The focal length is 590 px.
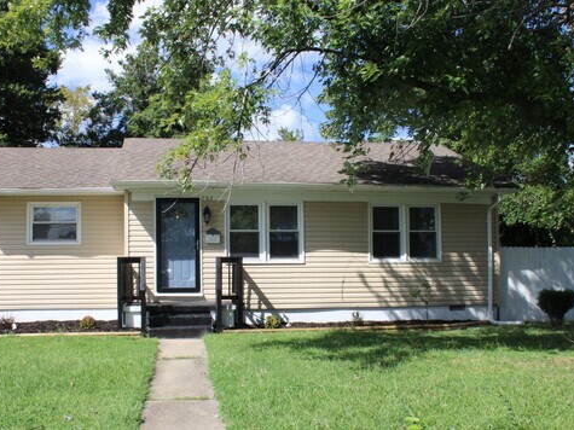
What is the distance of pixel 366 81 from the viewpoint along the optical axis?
8802 mm

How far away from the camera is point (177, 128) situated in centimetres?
2449

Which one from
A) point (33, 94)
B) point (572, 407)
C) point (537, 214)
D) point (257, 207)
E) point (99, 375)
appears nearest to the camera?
point (572, 407)

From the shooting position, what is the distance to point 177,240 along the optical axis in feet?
39.3

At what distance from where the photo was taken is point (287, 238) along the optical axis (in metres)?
12.4

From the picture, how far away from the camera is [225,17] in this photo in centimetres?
900

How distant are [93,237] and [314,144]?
20.2 ft

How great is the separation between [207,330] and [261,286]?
1547 millimetres

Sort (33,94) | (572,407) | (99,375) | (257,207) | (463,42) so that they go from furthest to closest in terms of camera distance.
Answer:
(33,94) > (257,207) > (463,42) > (99,375) > (572,407)

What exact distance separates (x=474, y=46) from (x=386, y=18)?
4.73 feet

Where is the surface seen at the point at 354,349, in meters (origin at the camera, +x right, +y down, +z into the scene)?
(1.03, 2.06, 9.05)

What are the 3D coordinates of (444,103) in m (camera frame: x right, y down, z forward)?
(2.32, -1.65, 8.81)

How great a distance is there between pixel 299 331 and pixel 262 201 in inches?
110

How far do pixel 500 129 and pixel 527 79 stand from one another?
1826 mm

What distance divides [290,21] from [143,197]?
5.11 m

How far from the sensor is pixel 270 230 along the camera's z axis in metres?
12.3

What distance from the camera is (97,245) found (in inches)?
486

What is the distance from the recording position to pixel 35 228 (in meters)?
12.2

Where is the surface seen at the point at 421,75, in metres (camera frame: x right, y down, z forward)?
(1.99, -2.07, 8.83)

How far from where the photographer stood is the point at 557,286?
1367 centimetres

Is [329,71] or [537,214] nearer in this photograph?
[329,71]

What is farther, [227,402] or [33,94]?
[33,94]

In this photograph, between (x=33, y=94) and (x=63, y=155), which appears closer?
(x=63, y=155)
